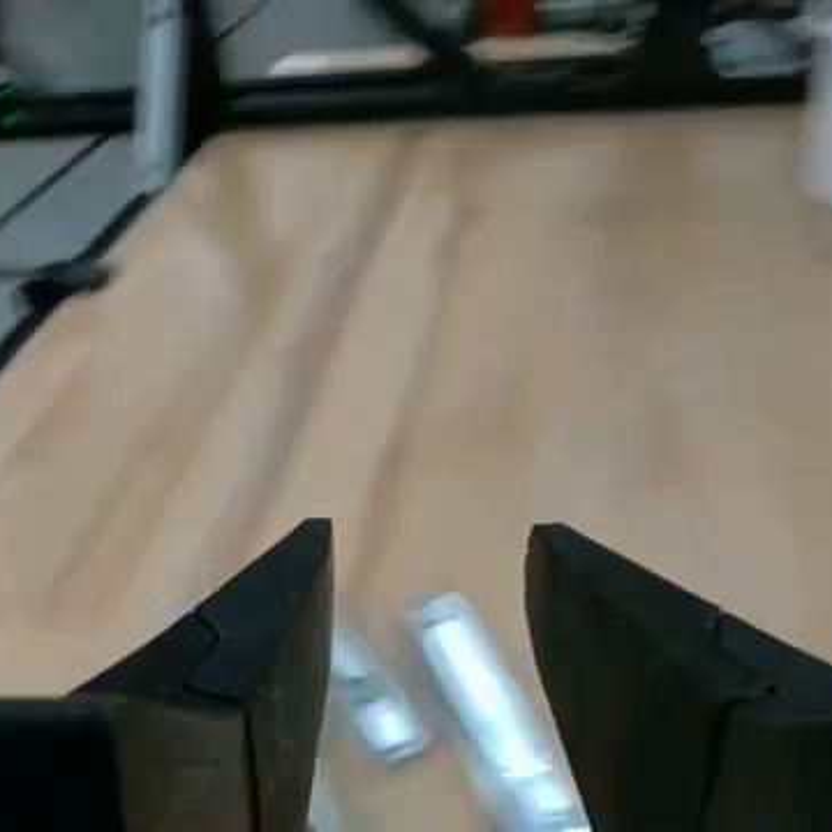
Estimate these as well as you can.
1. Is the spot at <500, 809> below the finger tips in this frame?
yes
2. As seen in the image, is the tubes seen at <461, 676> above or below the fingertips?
below
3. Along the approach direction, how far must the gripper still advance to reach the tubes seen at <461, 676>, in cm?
9
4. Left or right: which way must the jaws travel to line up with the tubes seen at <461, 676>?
right
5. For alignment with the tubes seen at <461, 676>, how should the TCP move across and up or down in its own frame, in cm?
2 to the right, 10 down
